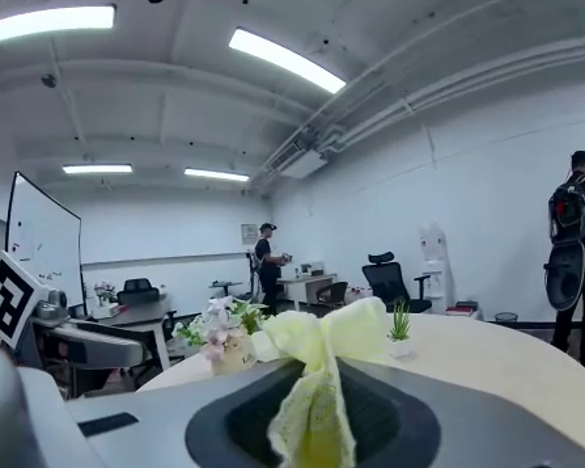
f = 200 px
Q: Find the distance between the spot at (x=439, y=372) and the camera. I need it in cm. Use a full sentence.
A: The spot at (x=439, y=372) appears at a camera distance of 27.1cm.
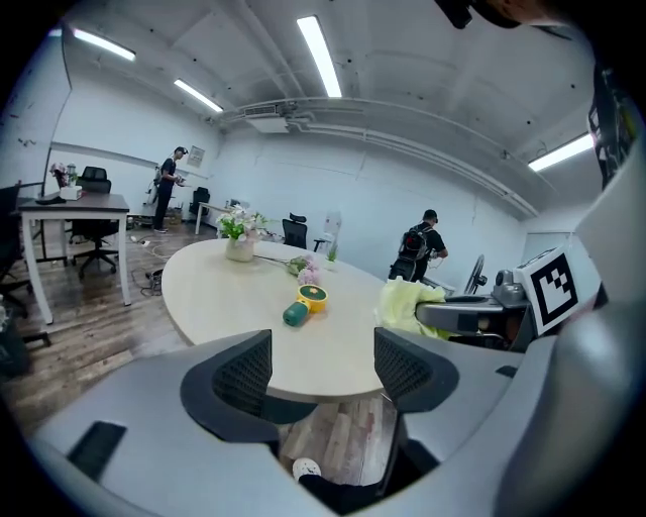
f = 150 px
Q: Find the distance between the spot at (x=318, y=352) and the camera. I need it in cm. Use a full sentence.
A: The spot at (x=318, y=352) appears at a camera distance of 24.9cm.
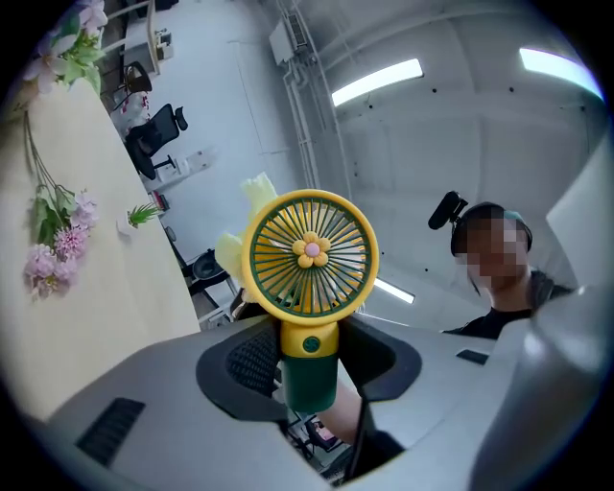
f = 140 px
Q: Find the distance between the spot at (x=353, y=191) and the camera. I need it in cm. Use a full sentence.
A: The spot at (x=353, y=191) appears at a camera distance of 327.1cm.
